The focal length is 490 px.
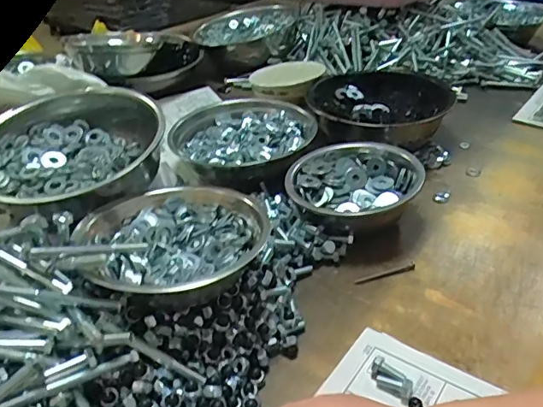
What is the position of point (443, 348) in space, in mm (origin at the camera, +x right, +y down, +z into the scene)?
(174, 146, 477)

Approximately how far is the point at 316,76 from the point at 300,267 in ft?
1.538

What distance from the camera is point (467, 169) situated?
75.7cm

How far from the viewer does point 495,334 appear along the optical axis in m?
0.485

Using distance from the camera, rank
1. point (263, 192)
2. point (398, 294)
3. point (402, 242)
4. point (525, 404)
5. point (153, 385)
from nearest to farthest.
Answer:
point (525, 404), point (153, 385), point (398, 294), point (402, 242), point (263, 192)

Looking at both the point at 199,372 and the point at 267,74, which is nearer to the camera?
the point at 199,372

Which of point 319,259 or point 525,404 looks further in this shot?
point 319,259

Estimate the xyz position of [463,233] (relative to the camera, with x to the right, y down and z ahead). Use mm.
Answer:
(254, 40, 631)

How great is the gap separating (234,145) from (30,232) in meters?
0.390

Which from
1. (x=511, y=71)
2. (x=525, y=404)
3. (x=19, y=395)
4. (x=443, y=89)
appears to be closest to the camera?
(x=525, y=404)

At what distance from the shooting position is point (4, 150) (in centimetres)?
62.3

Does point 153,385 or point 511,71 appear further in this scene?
point 511,71

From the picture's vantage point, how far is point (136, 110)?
2.065 ft

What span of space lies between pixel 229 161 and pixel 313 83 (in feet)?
0.904

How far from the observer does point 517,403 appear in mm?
295

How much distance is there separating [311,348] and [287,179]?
0.805 ft

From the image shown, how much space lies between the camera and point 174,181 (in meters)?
0.729

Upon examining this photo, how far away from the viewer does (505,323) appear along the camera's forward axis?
49.9 cm

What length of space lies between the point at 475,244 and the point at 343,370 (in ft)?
0.901

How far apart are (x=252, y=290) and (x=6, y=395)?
23.0 centimetres

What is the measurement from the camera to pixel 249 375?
0.448 metres

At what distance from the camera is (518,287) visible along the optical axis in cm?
53.7

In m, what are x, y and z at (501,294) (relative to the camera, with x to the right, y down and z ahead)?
(0.260, 0.103, 0.533)
